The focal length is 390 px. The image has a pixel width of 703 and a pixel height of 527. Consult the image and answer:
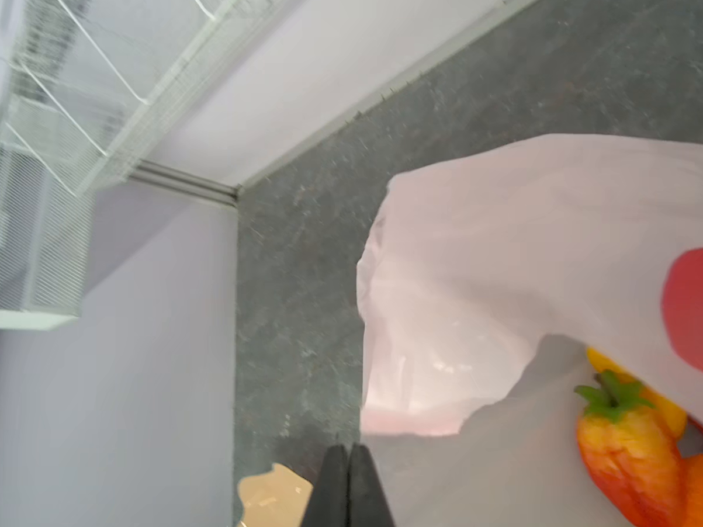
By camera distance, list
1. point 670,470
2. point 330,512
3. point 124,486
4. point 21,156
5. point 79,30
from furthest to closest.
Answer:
point 124,486
point 21,156
point 79,30
point 670,470
point 330,512

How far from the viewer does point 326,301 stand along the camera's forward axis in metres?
0.592

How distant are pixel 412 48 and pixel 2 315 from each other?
1.982ft

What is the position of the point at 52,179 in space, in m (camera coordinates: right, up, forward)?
(-0.394, 0.105, 0.508)

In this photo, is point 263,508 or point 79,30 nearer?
point 79,30

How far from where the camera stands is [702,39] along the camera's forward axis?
31.9 cm

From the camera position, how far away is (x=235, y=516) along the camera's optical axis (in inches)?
28.04

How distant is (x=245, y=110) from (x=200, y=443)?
57.1 cm

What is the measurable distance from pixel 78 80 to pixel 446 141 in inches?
19.36

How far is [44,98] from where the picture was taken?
508mm

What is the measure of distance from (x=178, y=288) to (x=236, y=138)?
0.301m

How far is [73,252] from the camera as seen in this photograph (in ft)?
1.679

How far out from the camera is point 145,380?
0.699 meters

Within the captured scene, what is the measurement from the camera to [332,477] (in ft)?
0.268

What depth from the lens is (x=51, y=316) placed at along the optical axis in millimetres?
493

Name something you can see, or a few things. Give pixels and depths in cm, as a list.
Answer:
- strawberry (629, 464): 26.6 cm

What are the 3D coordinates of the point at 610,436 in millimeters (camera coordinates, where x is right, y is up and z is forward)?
(174, -108, 272)

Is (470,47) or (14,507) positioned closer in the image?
(470,47)
